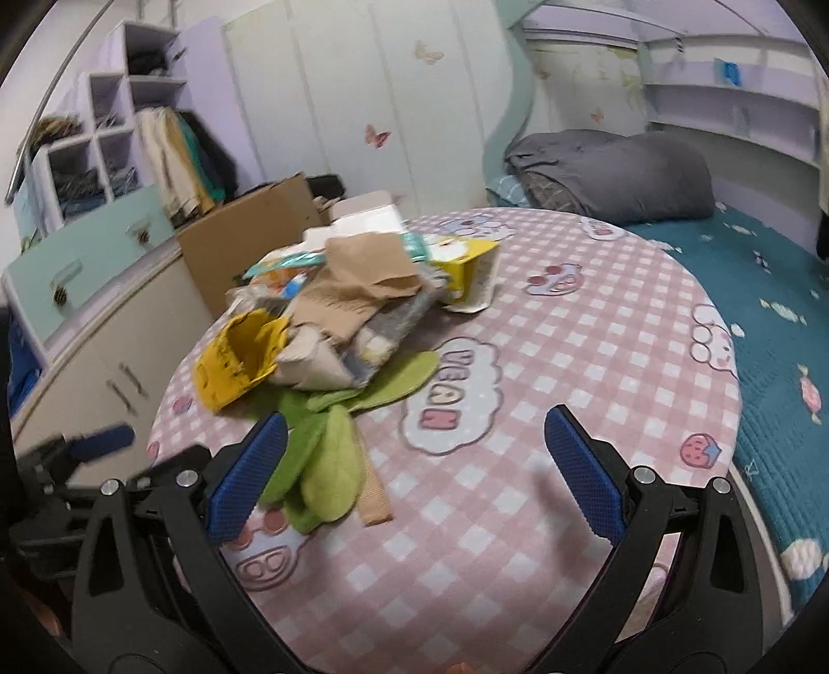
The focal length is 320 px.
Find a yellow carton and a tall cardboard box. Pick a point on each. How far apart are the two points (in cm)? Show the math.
Yellow carton: at (470, 261), depth ≈ 23.6 cm
Tall cardboard box: at (220, 247), depth ≈ 89.7 cm
Difference in the image plane ≈ 71.5 cm
Depth difference = 89.7 - 23.6 = 66.1 cm
Distance = √(difference in the image plane² + depth difference²) = √(71.5² + 66.1²) = 97.4 cm
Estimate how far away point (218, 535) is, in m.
0.05
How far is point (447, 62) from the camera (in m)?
1.18
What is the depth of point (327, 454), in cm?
14.5
